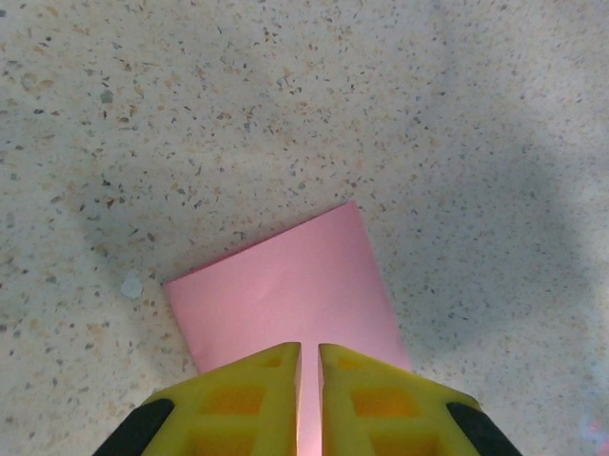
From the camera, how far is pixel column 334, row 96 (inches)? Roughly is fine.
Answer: 7 in
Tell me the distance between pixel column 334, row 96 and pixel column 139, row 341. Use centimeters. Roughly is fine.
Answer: 14 cm
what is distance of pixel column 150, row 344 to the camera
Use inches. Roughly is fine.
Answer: 6 in
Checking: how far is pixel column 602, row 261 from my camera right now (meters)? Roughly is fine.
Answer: 0.29 m
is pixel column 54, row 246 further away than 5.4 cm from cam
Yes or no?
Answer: yes
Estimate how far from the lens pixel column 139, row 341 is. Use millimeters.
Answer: 138 mm
